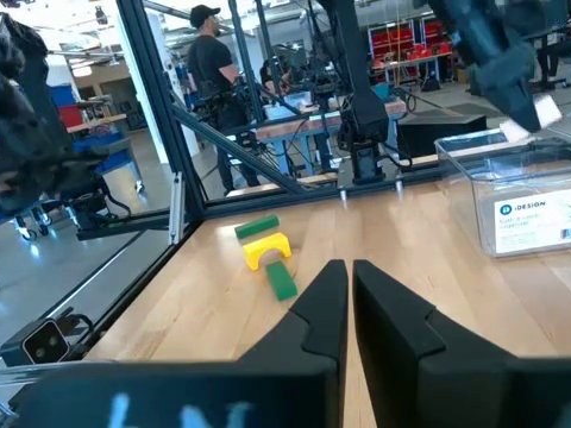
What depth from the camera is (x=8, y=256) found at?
363.9 cm

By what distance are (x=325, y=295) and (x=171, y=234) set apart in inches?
26.49

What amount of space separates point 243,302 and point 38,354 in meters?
0.217

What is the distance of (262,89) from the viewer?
2.213m

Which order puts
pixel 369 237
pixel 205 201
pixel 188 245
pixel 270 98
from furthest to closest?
pixel 270 98
pixel 205 201
pixel 188 245
pixel 369 237

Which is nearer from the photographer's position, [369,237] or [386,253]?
[386,253]

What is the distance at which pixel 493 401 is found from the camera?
37 millimetres

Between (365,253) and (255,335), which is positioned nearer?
(255,335)

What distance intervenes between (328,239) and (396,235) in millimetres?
101

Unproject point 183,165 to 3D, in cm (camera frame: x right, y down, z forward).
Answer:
(-19.8, -9.5, 77.1)

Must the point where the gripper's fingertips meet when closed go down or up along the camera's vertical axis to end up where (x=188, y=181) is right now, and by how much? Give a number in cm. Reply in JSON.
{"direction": "up", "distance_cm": 8.3}

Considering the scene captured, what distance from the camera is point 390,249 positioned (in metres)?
0.499

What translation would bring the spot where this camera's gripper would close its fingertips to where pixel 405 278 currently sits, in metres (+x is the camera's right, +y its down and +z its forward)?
(0.116, 0.056, 0.317)

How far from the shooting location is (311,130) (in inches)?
74.75

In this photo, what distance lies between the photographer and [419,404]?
0.058 meters

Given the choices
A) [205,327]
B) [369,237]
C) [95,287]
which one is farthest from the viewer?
[95,287]

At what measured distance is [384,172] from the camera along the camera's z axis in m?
0.740

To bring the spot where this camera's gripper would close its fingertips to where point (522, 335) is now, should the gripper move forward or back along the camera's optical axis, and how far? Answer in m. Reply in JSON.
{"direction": "forward", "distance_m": 0.196}

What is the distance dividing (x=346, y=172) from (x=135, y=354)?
1.706 ft

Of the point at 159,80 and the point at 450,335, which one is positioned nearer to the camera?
the point at 450,335

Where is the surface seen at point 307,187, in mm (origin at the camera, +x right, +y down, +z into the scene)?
(45, -54, 767)

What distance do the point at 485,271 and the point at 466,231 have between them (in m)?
0.101

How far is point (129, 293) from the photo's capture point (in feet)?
1.819

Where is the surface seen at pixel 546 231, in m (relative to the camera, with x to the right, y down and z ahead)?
(0.278, 0.018, 0.384)

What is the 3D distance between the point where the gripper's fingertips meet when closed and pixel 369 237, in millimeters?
451

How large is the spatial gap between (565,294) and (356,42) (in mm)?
517

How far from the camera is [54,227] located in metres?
4.151
